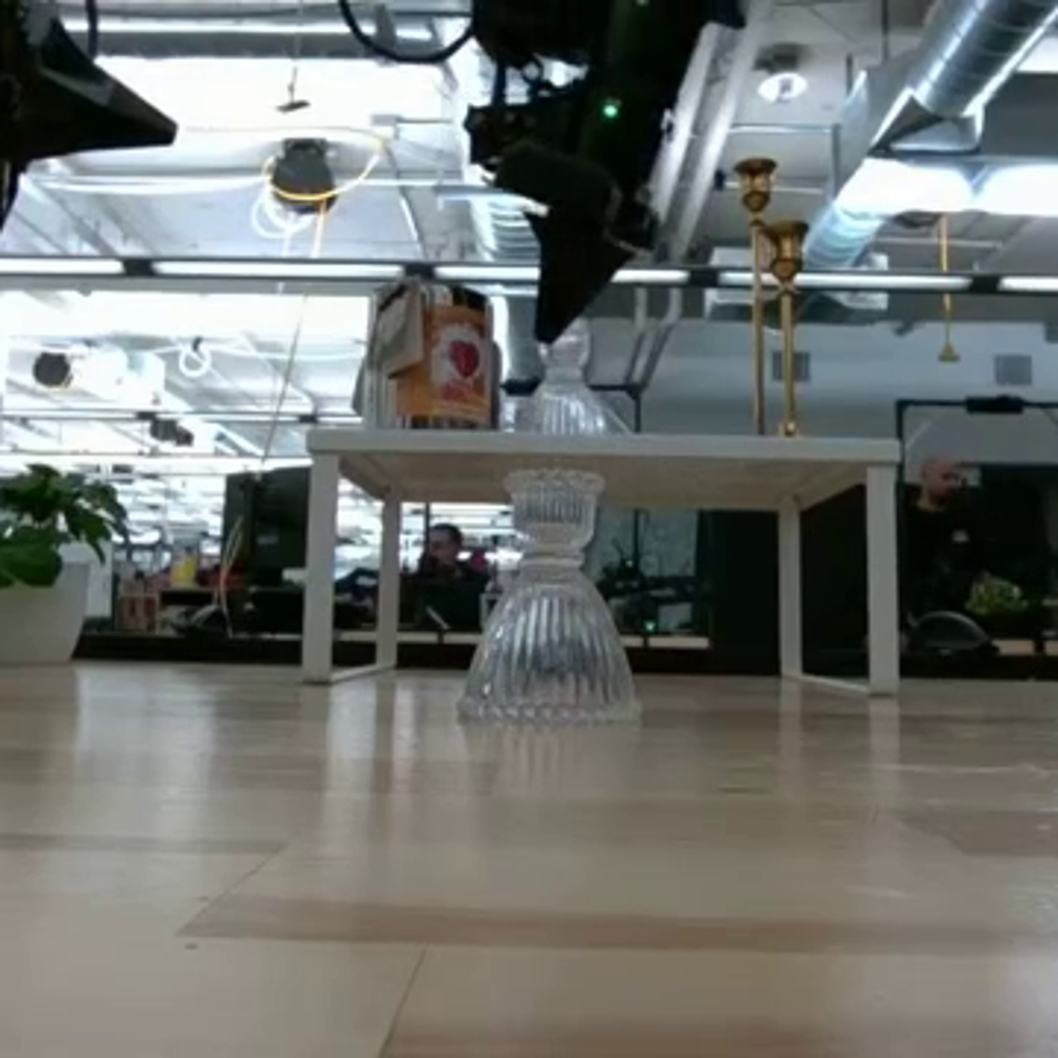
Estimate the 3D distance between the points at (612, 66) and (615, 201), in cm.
9.0
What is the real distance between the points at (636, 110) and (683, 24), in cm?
5.0
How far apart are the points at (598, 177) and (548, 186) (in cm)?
2.6
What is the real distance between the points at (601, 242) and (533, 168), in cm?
6.9
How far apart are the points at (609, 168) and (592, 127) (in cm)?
2.4
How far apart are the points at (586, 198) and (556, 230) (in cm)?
6.5
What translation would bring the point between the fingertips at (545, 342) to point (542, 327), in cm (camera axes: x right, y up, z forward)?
-0.2, 0.8, -0.8
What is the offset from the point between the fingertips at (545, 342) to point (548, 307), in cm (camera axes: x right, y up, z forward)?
0.2, 1.9, -1.5
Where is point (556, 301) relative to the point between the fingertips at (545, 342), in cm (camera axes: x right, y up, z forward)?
0.7, 2.1, -1.9
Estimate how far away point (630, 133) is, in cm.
53.7
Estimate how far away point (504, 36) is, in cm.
57.1
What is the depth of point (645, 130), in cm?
53.9
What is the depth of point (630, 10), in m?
0.52
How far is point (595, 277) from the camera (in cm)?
56.3
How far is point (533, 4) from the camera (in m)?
0.55
